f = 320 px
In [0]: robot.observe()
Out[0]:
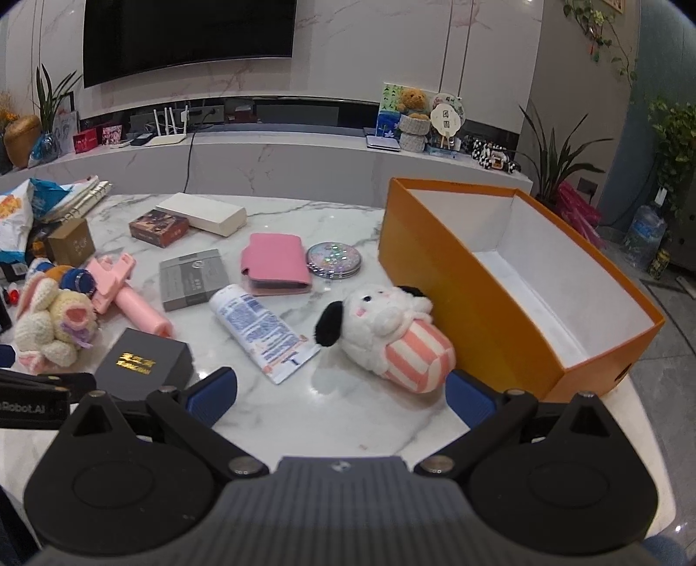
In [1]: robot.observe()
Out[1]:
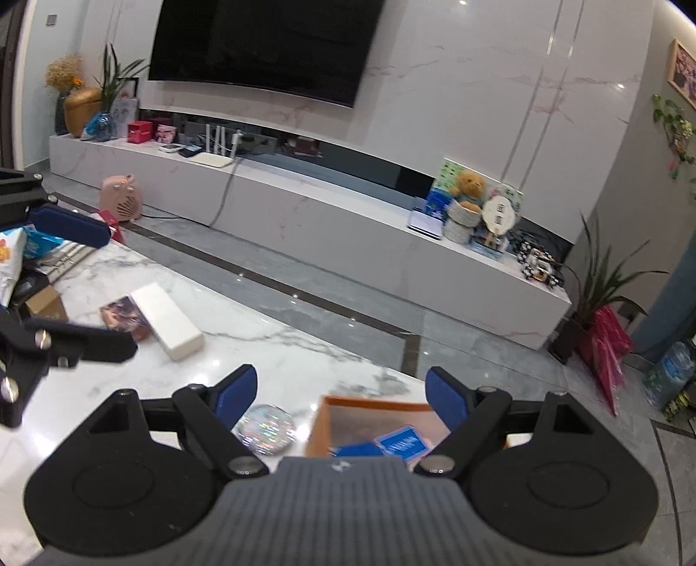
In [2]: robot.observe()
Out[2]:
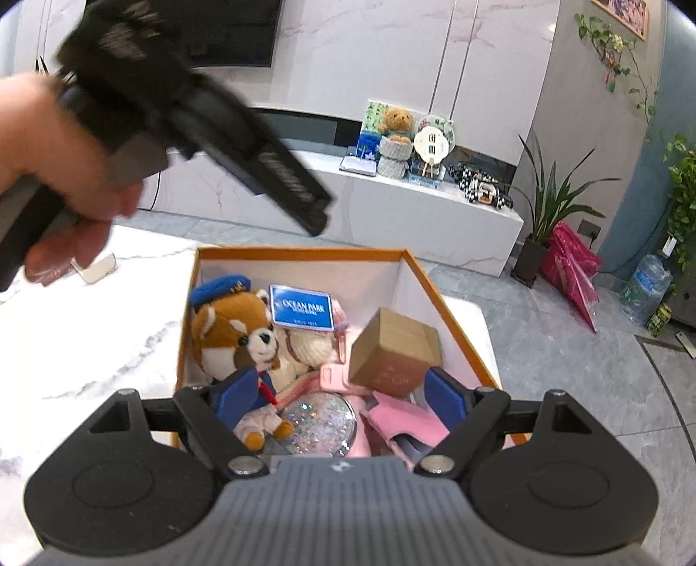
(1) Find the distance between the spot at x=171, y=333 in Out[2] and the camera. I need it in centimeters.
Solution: 34.0
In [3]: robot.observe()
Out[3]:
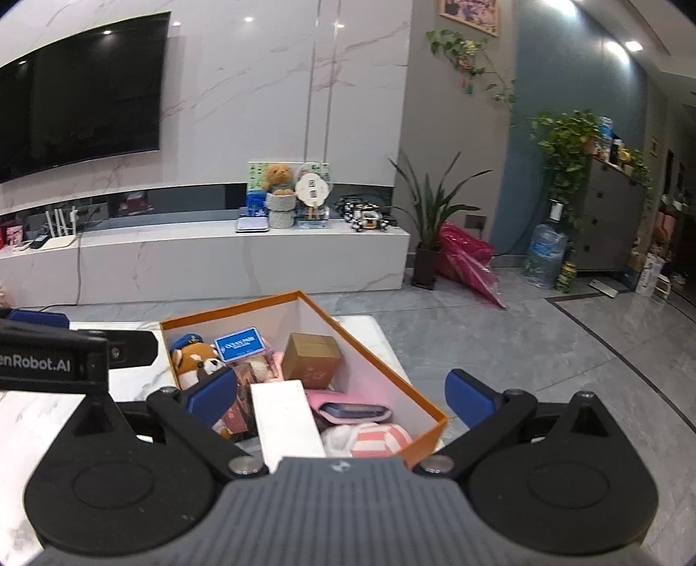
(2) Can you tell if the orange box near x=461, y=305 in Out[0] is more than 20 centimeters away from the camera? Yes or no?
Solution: Yes
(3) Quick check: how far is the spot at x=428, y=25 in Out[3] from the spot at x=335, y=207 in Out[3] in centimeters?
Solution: 121.4
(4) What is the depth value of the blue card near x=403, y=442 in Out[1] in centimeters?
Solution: 31.2
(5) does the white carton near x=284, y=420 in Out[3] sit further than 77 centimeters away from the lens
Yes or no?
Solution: No
